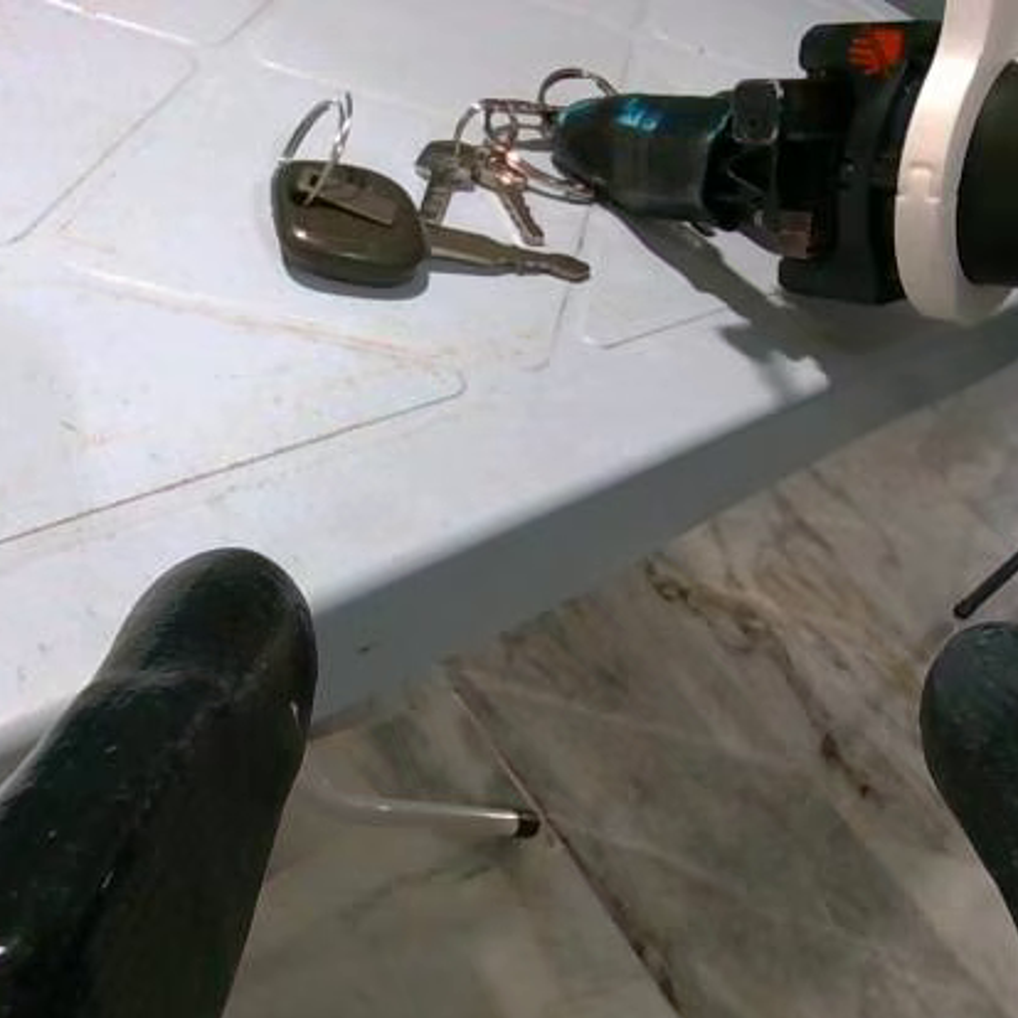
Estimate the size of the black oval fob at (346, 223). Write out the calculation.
Actual size ≈ 3.1 cm
Endpoints: (275, 215), (422, 233)
Apparent size = √((422 − 275)² + (233 − 215)²) = 148 px
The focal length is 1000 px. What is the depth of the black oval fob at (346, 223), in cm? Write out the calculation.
Depth = focal length × actual size / apparent size = 1000 × 3.1 / 148 = 20.9 cm
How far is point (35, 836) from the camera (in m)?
0.060
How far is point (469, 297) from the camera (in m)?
0.227
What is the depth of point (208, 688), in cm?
7.4
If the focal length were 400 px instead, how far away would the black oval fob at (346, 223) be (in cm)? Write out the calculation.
Depth = focal length × actual size / apparent size = 400 × 3.1 / 148 = 8.4 cm
